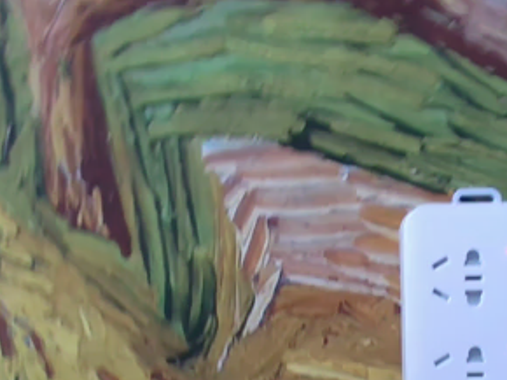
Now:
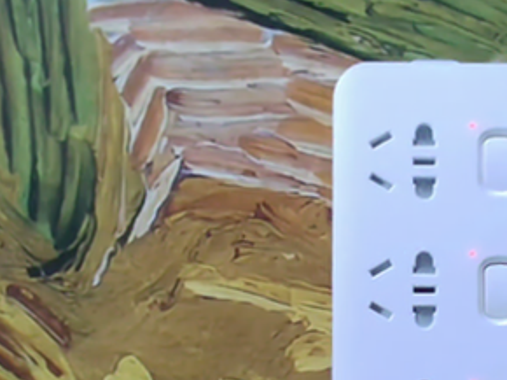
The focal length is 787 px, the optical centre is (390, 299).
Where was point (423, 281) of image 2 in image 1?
[475, 368]
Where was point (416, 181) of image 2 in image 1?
[468, 293]
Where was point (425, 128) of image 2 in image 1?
[473, 252]
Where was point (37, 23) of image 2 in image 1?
[164, 165]
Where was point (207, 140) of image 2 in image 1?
[300, 254]
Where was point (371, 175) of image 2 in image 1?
[433, 290]
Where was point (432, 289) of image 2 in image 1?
[481, 374]
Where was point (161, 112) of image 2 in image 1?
[264, 234]
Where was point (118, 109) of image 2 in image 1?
[230, 233]
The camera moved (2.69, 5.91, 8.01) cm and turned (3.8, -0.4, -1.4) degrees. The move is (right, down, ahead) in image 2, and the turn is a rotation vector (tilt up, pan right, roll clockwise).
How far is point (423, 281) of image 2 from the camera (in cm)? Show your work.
Same point in image 1: (475, 368)
Lens distortion: small
With the camera's turn undone = (475, 368) rotated by (-3.8, 0.4, 1.4) degrees = (479, 423)
Parallax in y = 423 - 281 = 142 px
Pixels from centre = 423 - 299 = 124 px
Depth = (focal length · move down - pixels from centre · move ahead) / parallax = (787 · 5.91 - 124 · 8.01) / 142 = (4651.17 - 993.24) / 142 = 3657.93 / 142 = 25.8 cm
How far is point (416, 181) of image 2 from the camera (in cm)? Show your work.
Same point in image 1: (468, 293)
Lens distortion: small
With the camera's turn undone = (468, 293) rotated by (-3.8, 0.4, 1.4) degrees = (473, 347)
Parallax in y = 347 - 181 = 166 px
Pixels from centre = 347 - 299 = 48 px
Depth = (focal length · move down - pixels from centre · move ahead) / parallax = (787 · 5.91 - 48 · 8.01) / 166 = (4651.17 - 384.48) / 166 = 4266.69 / 166 = 25.7 cm
